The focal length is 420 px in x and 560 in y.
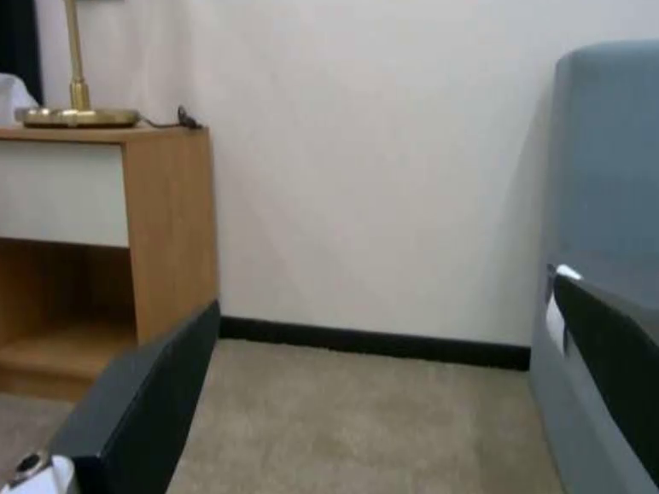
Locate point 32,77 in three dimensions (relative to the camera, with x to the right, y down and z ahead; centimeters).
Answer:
(-77.7, -33.5, 114.7)

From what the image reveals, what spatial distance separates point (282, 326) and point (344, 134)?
417 millimetres

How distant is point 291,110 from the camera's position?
1.04 m

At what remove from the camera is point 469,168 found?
3.172 feet

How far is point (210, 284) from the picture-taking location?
1.11m

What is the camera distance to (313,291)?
1108mm

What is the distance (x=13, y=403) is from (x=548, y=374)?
3.595ft

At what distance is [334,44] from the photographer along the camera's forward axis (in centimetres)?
98.9

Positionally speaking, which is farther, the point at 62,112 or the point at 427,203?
the point at 427,203

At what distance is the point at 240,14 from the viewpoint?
1.03 meters

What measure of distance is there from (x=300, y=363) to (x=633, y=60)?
85.3 centimetres

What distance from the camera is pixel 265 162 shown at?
1076mm

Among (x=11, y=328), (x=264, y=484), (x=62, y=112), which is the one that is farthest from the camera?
(x=11, y=328)

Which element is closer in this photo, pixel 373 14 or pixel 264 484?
pixel 264 484

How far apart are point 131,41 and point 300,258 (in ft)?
1.96

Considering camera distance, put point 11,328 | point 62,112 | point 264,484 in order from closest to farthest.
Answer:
1. point 264,484
2. point 62,112
3. point 11,328

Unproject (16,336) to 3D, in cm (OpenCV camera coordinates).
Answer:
(-71.8, 15.5, 100.3)

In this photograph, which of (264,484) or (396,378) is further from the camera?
(396,378)

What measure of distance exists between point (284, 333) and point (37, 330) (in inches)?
23.35

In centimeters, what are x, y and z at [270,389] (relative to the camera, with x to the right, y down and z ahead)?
(-13.4, 24.4, 96.6)

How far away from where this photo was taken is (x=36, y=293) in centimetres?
104.6

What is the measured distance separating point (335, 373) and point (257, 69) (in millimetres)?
587

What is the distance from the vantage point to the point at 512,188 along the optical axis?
37.52 inches
